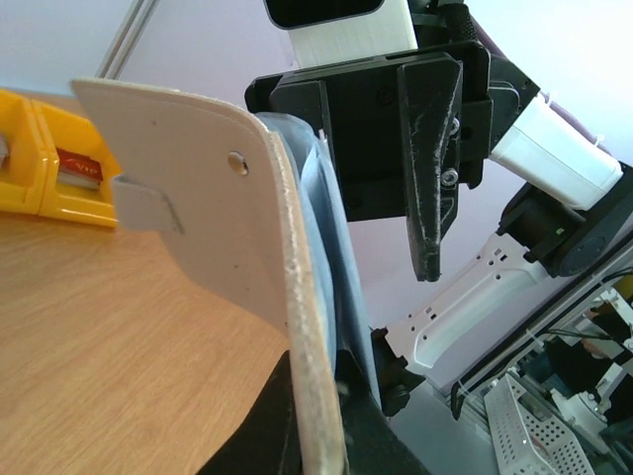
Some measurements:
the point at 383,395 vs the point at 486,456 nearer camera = point at 383,395
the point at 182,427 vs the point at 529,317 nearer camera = point at 182,427
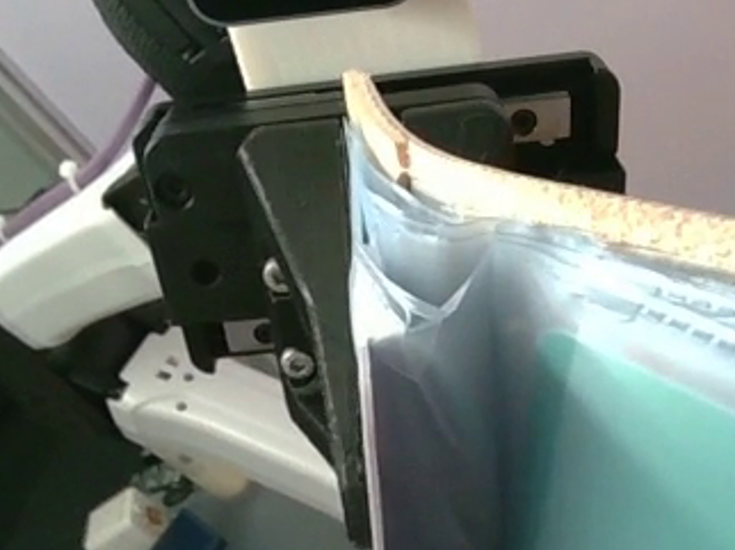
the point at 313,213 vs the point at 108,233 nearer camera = point at 313,213
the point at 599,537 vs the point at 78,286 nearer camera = point at 599,537
